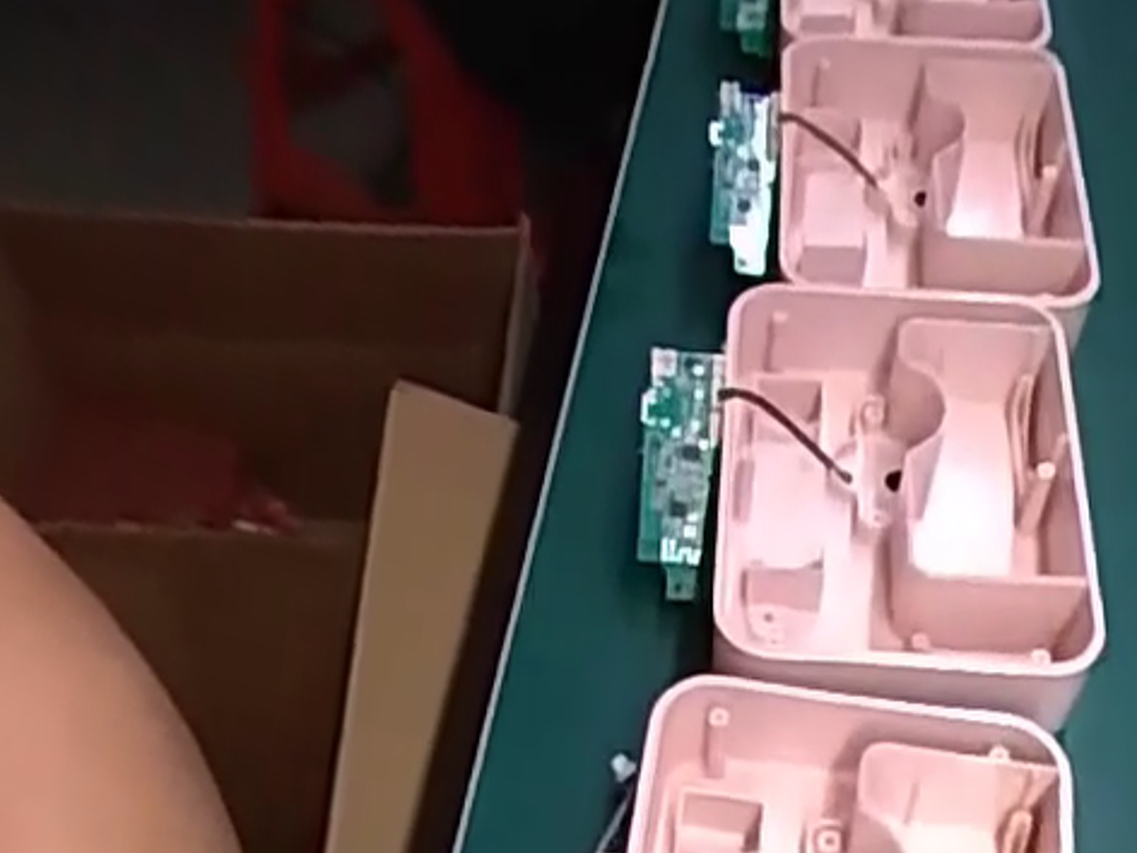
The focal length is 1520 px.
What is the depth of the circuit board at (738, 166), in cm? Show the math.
Endpoints: (740, 84), (740, 275)
Real size ≈ 6.5 cm
Size in pixels = 275 - 84 = 191 px
Distance from the camera = focal length × real size / size in pixels = 1520 × 6.5 / 191 = 51.7 cm
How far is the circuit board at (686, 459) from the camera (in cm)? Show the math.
Endpoints: (686, 351), (667, 599)
Real size ≈ 7.1 cm
Size in pixels = √((686 - 667)² + (599 - 351)²) = 249 px
Distance from the camera = focal length × real size / size in pixels = 1520 × 7.1 / 249 = 43.3 cm
